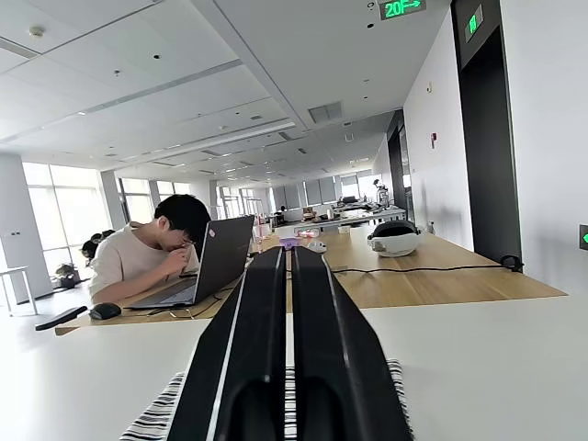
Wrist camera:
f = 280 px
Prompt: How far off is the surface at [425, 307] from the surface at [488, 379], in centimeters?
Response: Roughly 21.3 centimeters.

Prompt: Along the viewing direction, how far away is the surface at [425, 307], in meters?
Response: Roughly 0.515 meters.

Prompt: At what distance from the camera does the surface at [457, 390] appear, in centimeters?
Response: Roughly 30.0 centimeters.

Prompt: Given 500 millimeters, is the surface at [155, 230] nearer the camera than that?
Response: No.

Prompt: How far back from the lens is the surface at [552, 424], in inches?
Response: Roughly 9.3 inches.

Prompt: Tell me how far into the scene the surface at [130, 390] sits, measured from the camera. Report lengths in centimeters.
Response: Roughly 40.6 centimeters.

